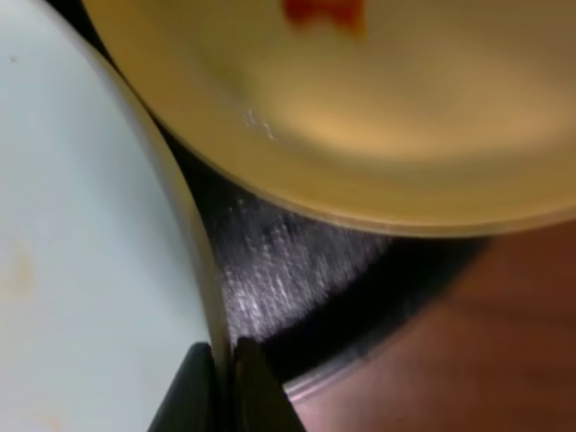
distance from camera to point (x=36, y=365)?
0.120 metres
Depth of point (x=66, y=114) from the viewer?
0.107 metres
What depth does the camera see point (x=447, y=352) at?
0.188 metres
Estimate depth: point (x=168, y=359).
0.110 metres
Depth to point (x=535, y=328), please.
0.185 metres
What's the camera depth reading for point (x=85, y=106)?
0.106 metres
